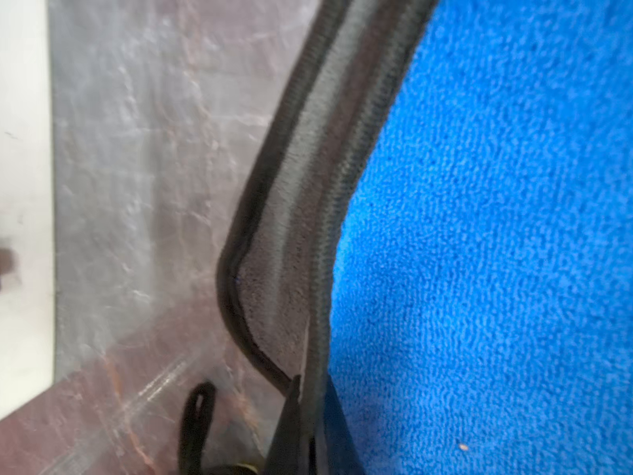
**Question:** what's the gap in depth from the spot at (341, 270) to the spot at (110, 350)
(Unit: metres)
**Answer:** The gap is 0.070 metres.

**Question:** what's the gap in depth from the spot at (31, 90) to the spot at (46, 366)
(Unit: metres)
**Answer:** The gap is 0.069 metres.

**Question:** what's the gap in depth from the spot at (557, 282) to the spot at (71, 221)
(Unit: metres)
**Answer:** The gap is 0.069 metres.

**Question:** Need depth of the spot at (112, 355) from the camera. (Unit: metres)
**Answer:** Estimated at 0.165 metres.

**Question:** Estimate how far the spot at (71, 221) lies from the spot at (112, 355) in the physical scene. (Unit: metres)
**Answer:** It comes to 0.081 metres.

